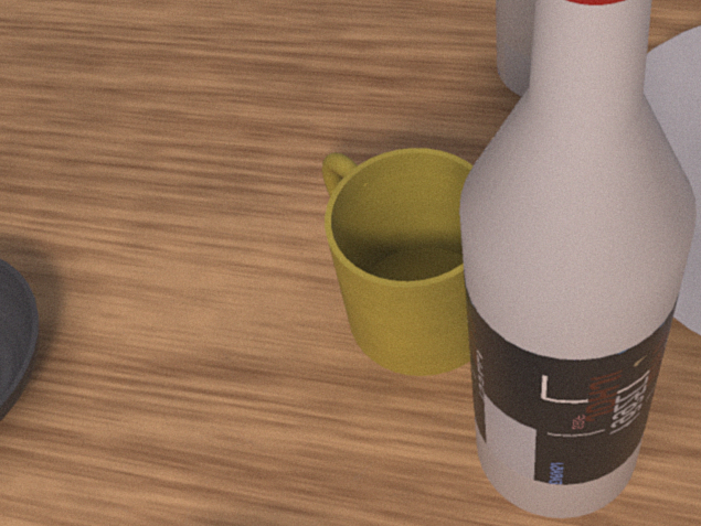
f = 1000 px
Q: Is the mug near (401, 242) or is the bottle near (575, 237) the farther one from the camera?
A: the mug
Q: closest to cam between the surface at (694, 47) and the surface at (533, 103)?
A: the surface at (533, 103)
Q: I'm trying to figure out if the surface at (360, 154) or the surface at (364, 414) is closer to the camera. Which?
A: the surface at (364, 414)
Q: Guess how far the surface at (464, 255) is from the lens.
A: 34.2 centimeters
